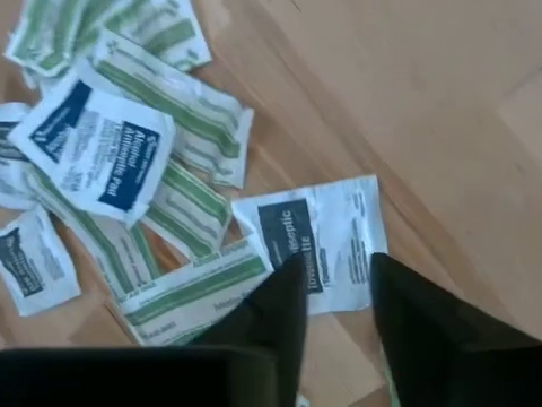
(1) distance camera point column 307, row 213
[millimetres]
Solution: That's 137 millimetres.
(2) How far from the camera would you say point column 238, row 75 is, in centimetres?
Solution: Estimated at 14 centimetres.
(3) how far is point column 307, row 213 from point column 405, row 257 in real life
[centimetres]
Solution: About 4 centimetres apart.
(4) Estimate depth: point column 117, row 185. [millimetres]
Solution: 160 millimetres.
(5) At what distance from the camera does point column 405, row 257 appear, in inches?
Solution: 5 inches, roughly.
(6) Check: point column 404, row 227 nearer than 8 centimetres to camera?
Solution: No.
